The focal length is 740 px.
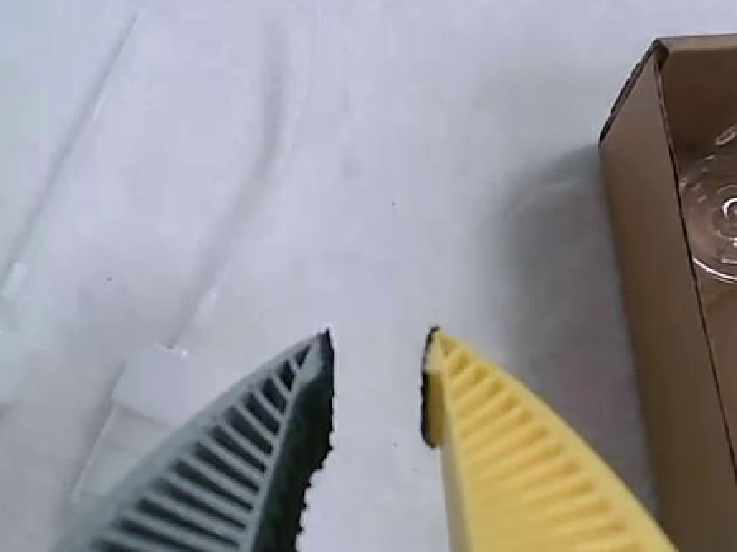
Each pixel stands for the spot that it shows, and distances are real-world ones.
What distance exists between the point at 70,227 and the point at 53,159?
0.93 inches

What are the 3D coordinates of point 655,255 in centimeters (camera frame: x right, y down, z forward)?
(7.3, -0.5, 18.7)

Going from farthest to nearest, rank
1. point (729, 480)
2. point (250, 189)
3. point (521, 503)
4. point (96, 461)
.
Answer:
point (250, 189), point (96, 461), point (729, 480), point (521, 503)

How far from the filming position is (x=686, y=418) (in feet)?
0.56

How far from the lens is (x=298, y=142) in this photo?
0.753 feet

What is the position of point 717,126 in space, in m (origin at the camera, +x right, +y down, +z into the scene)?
(0.103, -0.044, 0.217)

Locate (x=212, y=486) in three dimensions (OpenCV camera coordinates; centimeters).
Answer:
(-1.9, 2.6, 9.5)

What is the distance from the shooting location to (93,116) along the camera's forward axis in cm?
23.2

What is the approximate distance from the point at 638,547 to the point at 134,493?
59mm

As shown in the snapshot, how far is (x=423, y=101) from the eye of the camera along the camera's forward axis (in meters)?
0.23

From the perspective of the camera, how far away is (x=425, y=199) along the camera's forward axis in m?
0.22

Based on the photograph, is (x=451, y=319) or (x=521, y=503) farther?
(x=451, y=319)

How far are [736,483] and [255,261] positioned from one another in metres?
0.13

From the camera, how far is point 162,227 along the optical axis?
0.22 meters

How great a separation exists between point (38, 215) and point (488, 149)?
0.14m

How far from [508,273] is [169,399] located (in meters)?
0.10

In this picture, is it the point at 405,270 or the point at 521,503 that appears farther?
the point at 405,270

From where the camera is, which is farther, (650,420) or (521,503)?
(650,420)

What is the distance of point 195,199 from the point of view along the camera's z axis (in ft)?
0.73

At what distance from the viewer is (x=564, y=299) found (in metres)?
0.21

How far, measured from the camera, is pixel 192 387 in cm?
19.0

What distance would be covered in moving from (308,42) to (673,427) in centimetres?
15.9

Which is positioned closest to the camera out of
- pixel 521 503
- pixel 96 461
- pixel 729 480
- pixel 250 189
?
pixel 521 503
